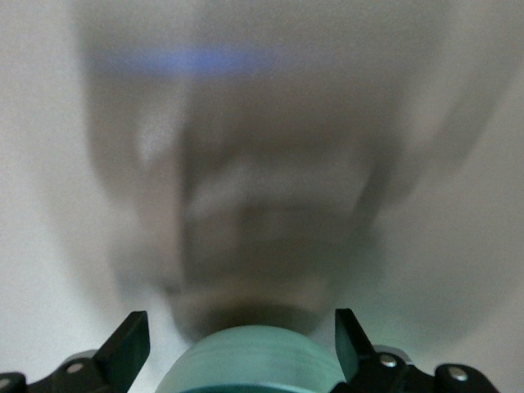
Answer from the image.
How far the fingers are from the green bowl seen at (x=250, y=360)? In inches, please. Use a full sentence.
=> From the end effector fingertips to the green bowl seen at (x=250, y=360) it is 1.1 in.
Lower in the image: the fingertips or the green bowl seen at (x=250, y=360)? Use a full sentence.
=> In the image, the green bowl seen at (x=250, y=360) appears lower than the fingertips.
